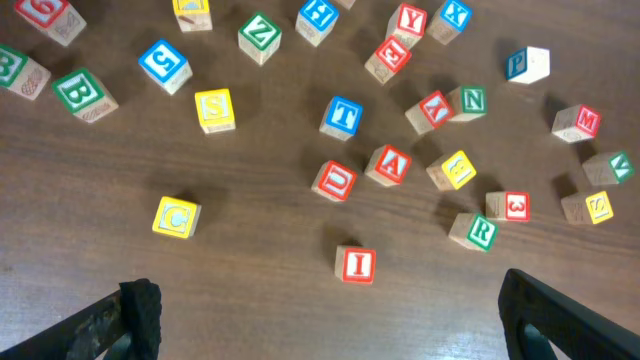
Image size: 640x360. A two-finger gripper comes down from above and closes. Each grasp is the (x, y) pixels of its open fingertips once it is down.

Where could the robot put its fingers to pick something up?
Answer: [[189, 120], [244, 110]]

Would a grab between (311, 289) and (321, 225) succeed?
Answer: No

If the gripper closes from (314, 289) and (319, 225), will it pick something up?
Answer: No

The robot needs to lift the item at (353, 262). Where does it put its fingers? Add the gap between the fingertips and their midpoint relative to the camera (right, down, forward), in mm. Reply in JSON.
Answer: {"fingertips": [[322, 263], [378, 260]], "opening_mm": 58, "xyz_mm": [30, 81, 324]}

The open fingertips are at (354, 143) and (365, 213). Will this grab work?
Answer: No

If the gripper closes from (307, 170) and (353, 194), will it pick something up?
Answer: Yes

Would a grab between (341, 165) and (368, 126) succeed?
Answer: No

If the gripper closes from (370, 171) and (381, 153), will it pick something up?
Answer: No

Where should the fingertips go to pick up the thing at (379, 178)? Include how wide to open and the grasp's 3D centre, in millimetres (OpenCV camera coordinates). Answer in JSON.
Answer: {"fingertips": [[362, 155], [404, 179]], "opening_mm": 53, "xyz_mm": [66, -14, 340]}

